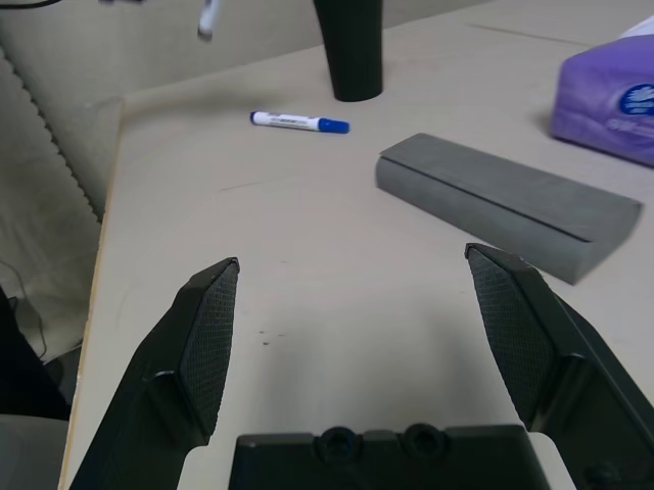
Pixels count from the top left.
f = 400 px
1. Tell me how far into the scene the spot at (53, 301) sits, measured from the camera.
about 1172 mm
2. Tell me the distance from the camera to the spot at (568, 207).
about 211 mm
3. Measure the straight-line distance from the spot at (53, 301) to the spot at (44, 270).
about 119 mm
4. How far off is the spot at (487, 138) from the spot at (79, 214)?
about 1075 mm
5. The spot at (79, 214) — depth?
about 1072 mm
6. Between the spot at (118, 68) and the spot at (568, 207), what's the distance?
about 1059 mm
7. Give me the depth of the spot at (44, 270).
about 1107 mm
8. Do you think the spot at (118, 68) or the spot at (532, 91) is closer to the camera?
the spot at (532, 91)
